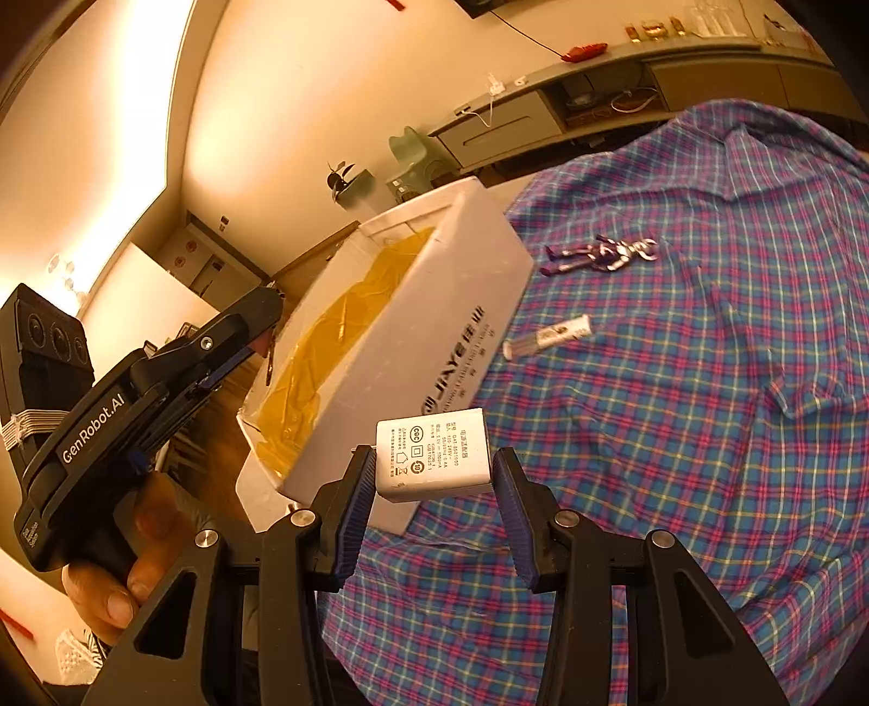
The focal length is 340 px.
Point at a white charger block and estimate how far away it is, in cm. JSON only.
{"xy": [432, 455], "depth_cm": 11.6}
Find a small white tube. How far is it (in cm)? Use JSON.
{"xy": [546, 339], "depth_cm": 27.0}
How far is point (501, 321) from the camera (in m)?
0.31
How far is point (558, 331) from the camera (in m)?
0.27
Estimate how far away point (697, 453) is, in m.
0.15
